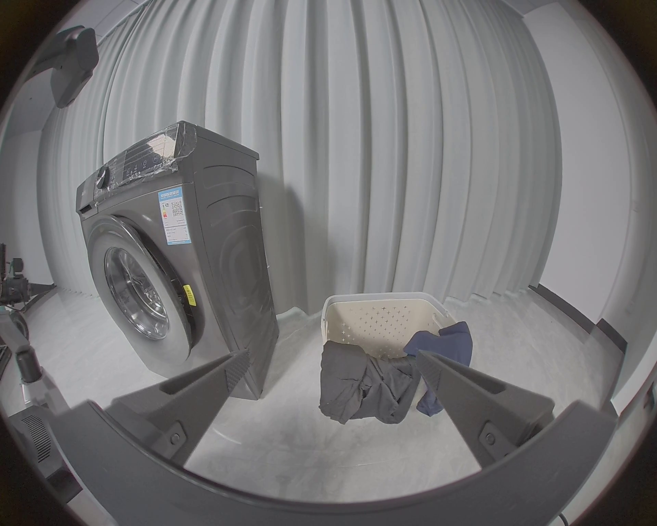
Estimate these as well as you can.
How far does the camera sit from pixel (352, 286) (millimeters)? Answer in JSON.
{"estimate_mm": 933}
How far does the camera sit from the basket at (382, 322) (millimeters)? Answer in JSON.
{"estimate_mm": 622}
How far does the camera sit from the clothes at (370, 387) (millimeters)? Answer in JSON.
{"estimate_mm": 350}
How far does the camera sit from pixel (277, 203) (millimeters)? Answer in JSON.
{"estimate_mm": 808}
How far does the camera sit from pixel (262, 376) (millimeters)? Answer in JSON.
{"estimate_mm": 586}
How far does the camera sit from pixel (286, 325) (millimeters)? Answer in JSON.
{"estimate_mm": 945}
